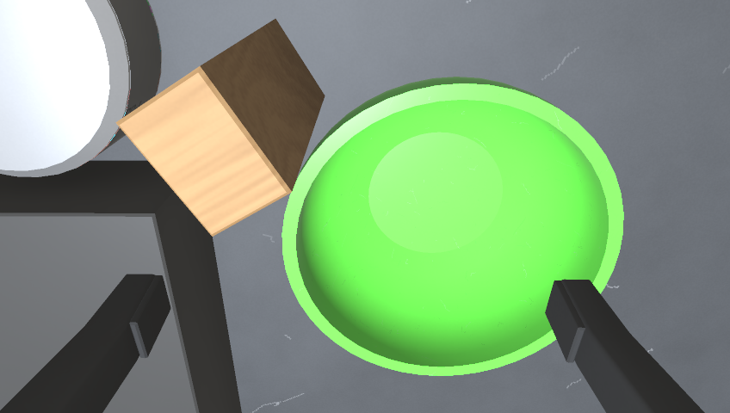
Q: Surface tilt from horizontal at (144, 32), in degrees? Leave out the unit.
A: 90
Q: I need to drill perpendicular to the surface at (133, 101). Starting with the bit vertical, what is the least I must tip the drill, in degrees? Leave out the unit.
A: 90
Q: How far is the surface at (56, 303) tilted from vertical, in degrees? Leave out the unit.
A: 90
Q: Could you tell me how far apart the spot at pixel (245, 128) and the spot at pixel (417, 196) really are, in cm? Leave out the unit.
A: 11
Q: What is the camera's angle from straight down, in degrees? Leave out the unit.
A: 27
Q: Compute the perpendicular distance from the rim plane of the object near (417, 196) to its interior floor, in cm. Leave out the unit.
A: 4
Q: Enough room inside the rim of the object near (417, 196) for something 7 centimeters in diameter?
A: Yes
